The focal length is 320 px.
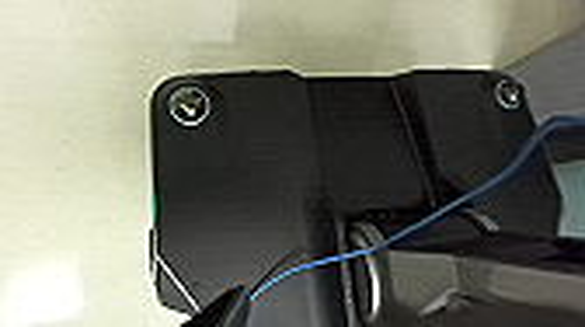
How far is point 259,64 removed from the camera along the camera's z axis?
0.77 meters

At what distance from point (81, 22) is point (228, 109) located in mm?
504

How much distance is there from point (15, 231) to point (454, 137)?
2.703 ft

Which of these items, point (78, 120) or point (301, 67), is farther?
point (301, 67)

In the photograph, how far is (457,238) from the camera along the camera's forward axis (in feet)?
1.18

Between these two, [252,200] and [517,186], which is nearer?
[252,200]

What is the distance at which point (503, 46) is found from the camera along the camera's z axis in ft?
3.15

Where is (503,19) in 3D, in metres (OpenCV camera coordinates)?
(0.653, -0.449, 0.978)

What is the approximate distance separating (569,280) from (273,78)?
39.6cm

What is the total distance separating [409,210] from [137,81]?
2.026ft

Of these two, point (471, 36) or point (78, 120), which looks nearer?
point (78, 120)

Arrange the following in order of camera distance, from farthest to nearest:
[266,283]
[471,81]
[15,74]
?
[15,74]
[471,81]
[266,283]

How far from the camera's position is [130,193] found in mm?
663

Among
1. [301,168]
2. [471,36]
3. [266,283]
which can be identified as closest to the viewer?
[266,283]

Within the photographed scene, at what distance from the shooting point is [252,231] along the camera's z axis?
0.41m

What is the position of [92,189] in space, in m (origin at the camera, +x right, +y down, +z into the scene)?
(-0.411, 0.054, 0.649)

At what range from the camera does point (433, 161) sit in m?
0.49

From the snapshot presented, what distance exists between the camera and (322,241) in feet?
1.33

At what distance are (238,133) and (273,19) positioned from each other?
477 mm

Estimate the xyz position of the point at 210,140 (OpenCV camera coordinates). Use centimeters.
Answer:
(-11.2, -3.1, 43.3)

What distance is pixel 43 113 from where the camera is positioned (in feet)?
2.14

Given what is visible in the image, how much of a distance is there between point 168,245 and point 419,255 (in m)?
0.29

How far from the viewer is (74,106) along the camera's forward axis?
0.67 meters
